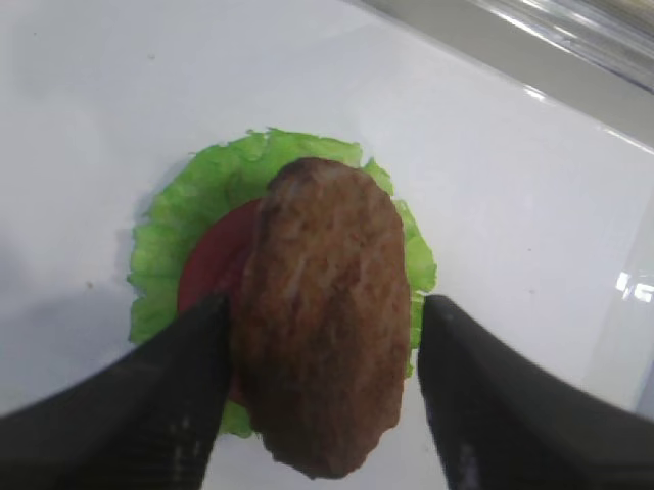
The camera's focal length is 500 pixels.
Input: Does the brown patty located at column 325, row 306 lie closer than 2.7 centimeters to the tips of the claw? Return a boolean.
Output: true
